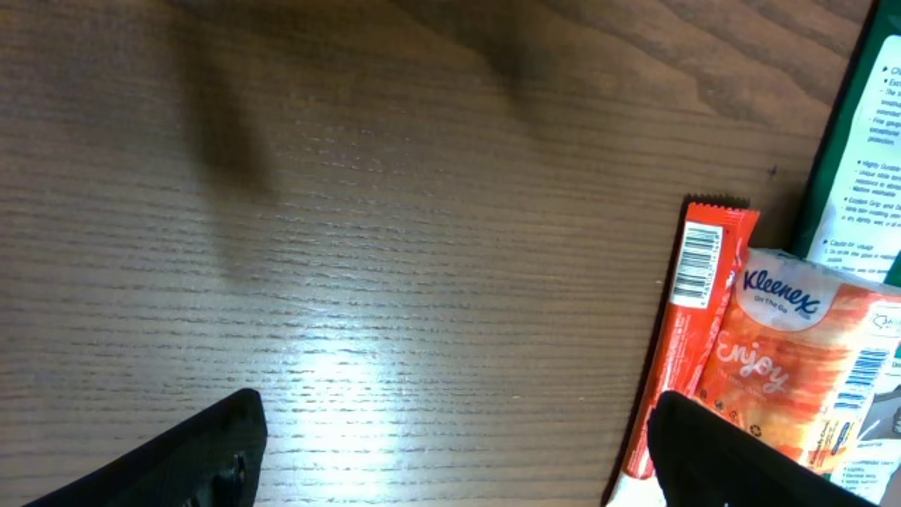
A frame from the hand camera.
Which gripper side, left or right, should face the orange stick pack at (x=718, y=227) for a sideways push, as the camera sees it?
right
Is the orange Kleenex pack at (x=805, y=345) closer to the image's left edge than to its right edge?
no
